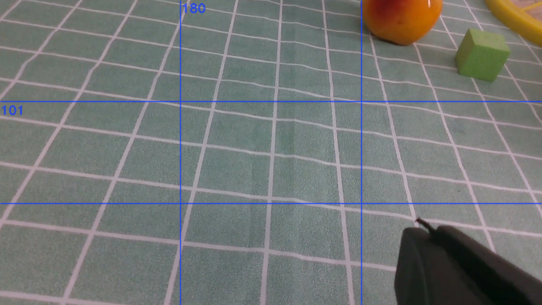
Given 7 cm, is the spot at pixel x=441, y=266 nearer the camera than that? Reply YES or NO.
NO

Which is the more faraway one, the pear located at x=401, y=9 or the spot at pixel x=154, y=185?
pear located at x=401, y=9

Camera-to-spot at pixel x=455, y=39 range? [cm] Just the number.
48.7

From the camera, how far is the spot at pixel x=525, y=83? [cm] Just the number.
43.6

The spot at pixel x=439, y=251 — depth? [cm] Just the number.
9.7

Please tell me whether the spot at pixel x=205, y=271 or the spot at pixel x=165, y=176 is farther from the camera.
spot at pixel x=165, y=176

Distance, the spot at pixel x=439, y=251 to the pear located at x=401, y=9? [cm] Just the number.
35.3

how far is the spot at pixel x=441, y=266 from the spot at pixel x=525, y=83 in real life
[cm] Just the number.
42.2

